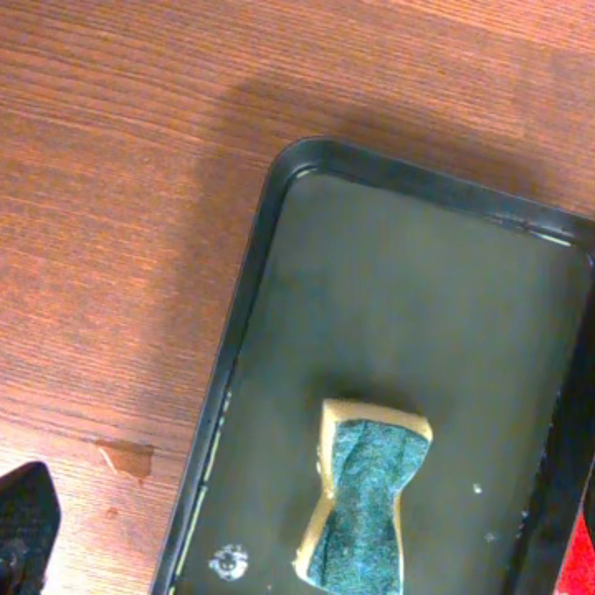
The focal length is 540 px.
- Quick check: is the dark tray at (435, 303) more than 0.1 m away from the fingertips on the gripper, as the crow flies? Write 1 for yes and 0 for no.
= 1
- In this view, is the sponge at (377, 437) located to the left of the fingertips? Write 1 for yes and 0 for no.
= 0
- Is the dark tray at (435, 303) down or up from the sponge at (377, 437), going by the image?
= up
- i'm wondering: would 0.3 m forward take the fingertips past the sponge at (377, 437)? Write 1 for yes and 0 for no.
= 1
